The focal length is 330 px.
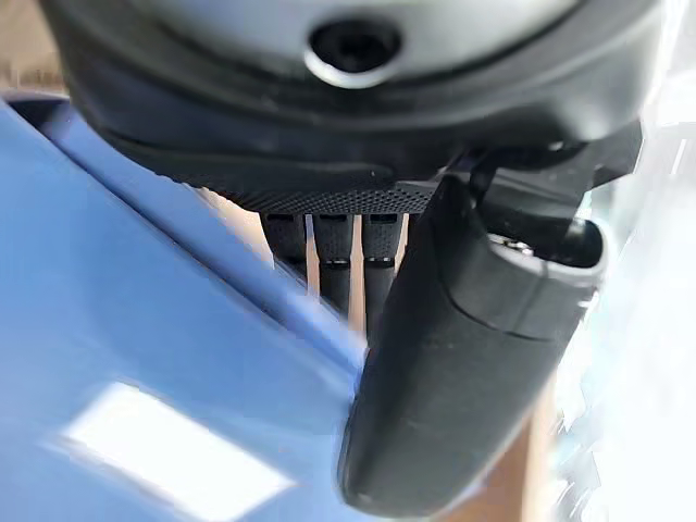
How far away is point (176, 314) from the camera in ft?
0.378

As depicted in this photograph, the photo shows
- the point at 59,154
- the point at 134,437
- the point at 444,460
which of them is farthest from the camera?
the point at 134,437

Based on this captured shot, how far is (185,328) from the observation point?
0.117 m

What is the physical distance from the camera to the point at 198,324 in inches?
4.67

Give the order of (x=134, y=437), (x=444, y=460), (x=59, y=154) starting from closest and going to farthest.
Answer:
(x=444, y=460) < (x=59, y=154) < (x=134, y=437)

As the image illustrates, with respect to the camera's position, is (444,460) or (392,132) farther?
(444,460)

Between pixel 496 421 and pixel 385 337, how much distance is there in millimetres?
28

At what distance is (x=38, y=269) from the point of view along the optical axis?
4.06 inches

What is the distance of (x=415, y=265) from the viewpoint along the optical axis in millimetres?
65

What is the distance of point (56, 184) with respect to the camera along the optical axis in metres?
0.100

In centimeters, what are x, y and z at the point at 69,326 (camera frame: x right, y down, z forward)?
(-9.5, 1.7, 10.7)

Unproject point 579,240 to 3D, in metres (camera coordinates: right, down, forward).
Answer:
(0.041, -0.006, 0.062)

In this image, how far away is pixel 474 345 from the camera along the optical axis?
0.201ft

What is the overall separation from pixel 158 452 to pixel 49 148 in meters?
0.116

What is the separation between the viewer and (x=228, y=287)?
121 millimetres

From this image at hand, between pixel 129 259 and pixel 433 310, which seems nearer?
pixel 433 310

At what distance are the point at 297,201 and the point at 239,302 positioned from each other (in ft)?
0.164

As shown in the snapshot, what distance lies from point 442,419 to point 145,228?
104 mm

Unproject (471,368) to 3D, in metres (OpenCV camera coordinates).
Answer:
(0.021, 0.018, 0.063)

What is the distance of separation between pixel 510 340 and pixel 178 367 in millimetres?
116

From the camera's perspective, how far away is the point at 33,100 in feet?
0.332

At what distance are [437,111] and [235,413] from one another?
13.8 cm

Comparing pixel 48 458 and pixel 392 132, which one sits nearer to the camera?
pixel 392 132
